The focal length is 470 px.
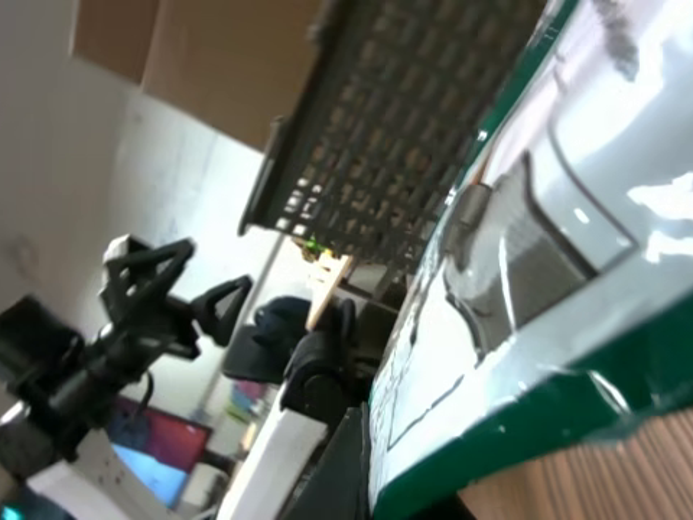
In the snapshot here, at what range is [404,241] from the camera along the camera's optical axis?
0.573 metres

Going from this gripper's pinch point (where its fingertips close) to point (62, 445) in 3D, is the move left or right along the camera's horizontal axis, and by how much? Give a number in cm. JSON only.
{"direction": "left", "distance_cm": 27.9}

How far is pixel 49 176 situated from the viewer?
272.5cm

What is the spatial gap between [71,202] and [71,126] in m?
0.437

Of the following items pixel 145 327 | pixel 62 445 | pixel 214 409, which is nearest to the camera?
pixel 145 327

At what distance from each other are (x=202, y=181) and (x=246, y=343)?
0.948m

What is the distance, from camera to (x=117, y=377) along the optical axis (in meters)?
0.460

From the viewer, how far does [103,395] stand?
0.465m

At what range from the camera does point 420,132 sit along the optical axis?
48.9 centimetres

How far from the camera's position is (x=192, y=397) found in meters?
3.133

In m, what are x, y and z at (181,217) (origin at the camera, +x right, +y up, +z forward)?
(-0.957, 0.249, 2.806)

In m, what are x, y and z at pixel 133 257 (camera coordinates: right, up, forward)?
(-0.190, 0.002, 0.434)

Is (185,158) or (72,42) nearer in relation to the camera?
(72,42)

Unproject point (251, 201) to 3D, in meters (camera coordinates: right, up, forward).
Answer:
(-0.106, 0.066, 0.540)

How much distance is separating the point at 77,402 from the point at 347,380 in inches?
10.07

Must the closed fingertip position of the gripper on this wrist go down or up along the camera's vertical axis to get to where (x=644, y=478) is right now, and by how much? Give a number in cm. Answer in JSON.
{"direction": "down", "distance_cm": 8.3}

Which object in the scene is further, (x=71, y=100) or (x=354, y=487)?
(x=71, y=100)

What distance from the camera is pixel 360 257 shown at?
587 mm

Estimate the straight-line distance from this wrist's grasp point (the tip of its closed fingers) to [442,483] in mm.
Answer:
34

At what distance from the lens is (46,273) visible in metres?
2.947

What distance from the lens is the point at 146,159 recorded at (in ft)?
8.793

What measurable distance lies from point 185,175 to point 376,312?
1333mm

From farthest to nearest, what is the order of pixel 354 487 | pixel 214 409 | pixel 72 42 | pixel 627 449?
pixel 214 409 > pixel 72 42 > pixel 627 449 > pixel 354 487

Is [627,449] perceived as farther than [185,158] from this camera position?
No

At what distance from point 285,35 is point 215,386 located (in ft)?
8.626

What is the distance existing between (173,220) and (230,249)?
35.7 centimetres

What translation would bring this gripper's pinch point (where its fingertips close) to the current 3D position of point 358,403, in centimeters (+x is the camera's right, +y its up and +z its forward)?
(0.6, -10.5, 36.0)
